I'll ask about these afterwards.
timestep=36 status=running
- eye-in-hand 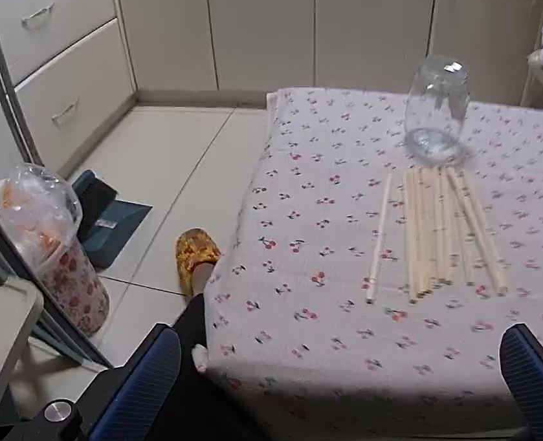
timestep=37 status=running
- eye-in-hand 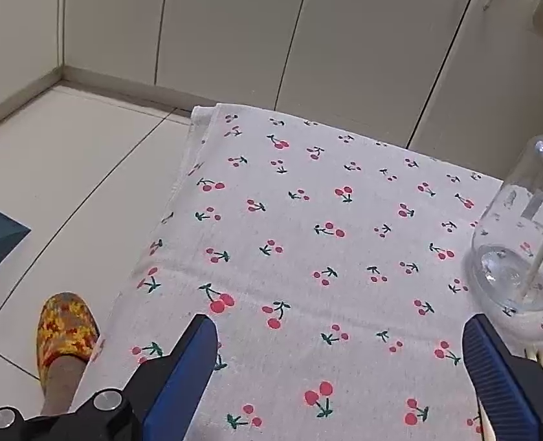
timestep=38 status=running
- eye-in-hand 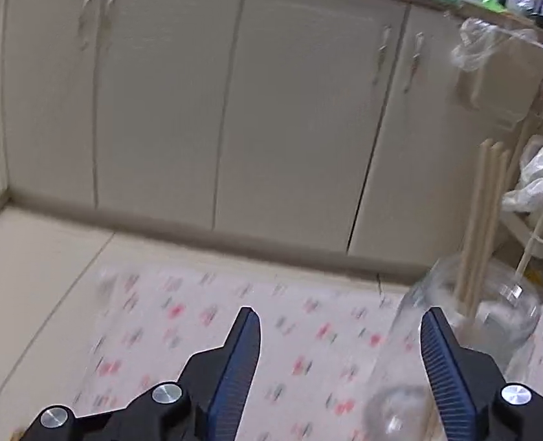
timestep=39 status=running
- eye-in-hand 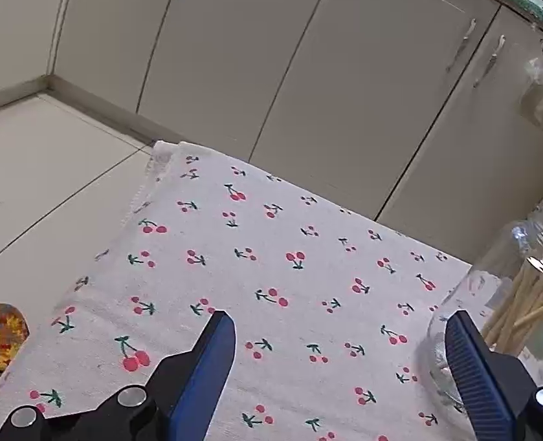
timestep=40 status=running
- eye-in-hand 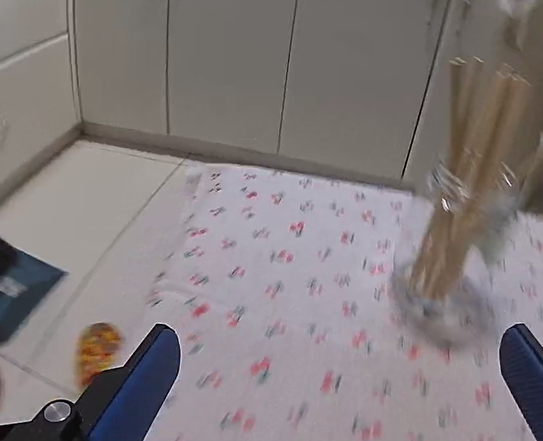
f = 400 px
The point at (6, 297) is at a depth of seventy-one centimetres.
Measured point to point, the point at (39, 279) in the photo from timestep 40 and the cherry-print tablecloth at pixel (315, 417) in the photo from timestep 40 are eighty-one centimetres apart.
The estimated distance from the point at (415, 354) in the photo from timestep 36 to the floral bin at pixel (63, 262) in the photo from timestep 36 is sixty-seven centimetres.
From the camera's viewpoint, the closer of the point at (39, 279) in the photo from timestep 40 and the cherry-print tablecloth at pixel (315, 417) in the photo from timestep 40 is the cherry-print tablecloth at pixel (315, 417) in the photo from timestep 40.
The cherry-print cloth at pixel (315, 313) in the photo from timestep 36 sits thirty-five centimetres from the camera.
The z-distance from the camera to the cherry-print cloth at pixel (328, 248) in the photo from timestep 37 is twenty-three centimetres.
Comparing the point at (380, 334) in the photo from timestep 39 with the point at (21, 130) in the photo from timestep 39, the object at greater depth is the point at (21, 130) in the photo from timestep 39.
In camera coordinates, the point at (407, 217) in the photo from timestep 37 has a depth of twenty-seven centimetres.
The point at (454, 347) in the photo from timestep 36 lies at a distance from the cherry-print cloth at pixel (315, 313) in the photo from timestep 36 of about thirteen centimetres.
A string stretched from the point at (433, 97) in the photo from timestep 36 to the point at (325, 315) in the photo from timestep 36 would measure thirty-one centimetres.
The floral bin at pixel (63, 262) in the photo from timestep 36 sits seventy-one centimetres from the camera.
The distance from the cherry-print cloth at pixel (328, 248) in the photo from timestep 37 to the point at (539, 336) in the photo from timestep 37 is fifteen centimetres.
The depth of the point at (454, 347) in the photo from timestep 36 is thirty-one centimetres.
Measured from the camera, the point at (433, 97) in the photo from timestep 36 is forty-five centimetres away.
